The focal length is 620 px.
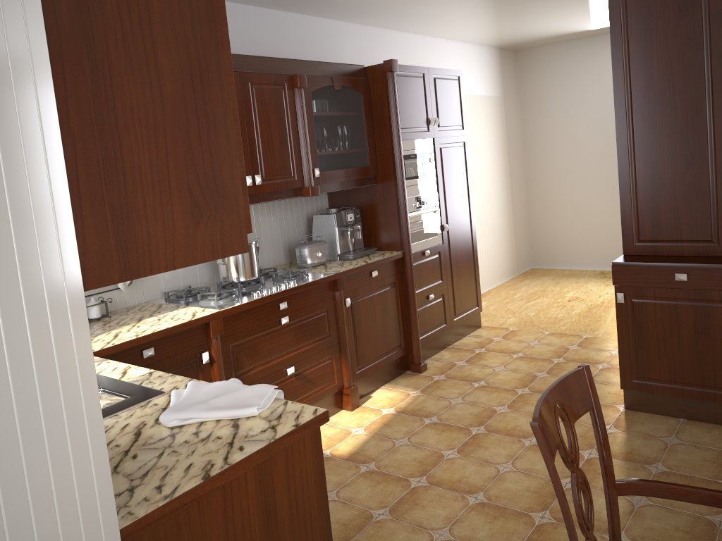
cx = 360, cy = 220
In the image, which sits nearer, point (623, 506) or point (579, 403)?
point (579, 403)

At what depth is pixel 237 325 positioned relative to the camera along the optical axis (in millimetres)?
2985

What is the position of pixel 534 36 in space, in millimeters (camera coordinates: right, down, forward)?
(1685, -1796, 6066)

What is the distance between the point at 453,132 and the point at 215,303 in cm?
240

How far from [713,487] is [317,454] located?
6.01 ft

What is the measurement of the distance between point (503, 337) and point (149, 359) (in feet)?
9.40

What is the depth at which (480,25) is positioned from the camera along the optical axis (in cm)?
526

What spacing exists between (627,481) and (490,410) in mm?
2109

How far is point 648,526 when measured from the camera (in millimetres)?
2281

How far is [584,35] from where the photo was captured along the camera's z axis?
634 cm

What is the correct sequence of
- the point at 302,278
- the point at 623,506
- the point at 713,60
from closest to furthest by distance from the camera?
the point at 623,506 < the point at 713,60 < the point at 302,278

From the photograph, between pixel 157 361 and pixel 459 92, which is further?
pixel 459 92

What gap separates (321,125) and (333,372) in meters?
1.44

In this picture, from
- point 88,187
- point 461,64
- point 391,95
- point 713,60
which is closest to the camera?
point 88,187

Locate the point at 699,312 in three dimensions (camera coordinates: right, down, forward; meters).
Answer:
(1.59, 0.43, 2.92)

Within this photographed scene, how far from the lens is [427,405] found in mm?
3565

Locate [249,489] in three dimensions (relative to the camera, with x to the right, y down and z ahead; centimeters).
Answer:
(-25, 60, 139)

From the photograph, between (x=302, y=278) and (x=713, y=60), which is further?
(x=302, y=278)

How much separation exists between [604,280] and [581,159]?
135cm

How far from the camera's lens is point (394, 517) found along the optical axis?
8.20ft

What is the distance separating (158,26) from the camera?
4.11ft

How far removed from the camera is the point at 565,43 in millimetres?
6594

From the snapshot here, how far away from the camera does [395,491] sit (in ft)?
8.83
